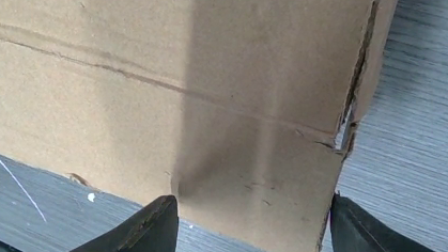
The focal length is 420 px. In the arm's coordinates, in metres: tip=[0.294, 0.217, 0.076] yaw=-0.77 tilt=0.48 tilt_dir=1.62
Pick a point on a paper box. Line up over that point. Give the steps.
Paper box: pixel (155, 9)
Spot straight below the gripper: (249, 201)
Error right in the picture ≈ -0.028 m
Error up in the picture ≈ 0.065 m
Picture right, in the arm's axes = (cos(yaw), sin(yaw)) = (cos(-0.77), sin(-0.77)) = (0.718, -0.696)
Picture up, in the arm's axes = (-sin(yaw), cos(yaw)) = (0.696, 0.718)
Move = error right * picture right + error up * picture up = -0.028 * (0.718, -0.696) + 0.065 * (0.696, 0.718) = (0.025, 0.066) m
Goal = tip + move = (0.294, 0.217) + (0.025, 0.066) = (0.319, 0.283) m
Length of the move = sqrt(0.025^2 + 0.066^2) = 0.071 m
Lined up already (within 0.02 m)? 0.071 >= 0.02, so no
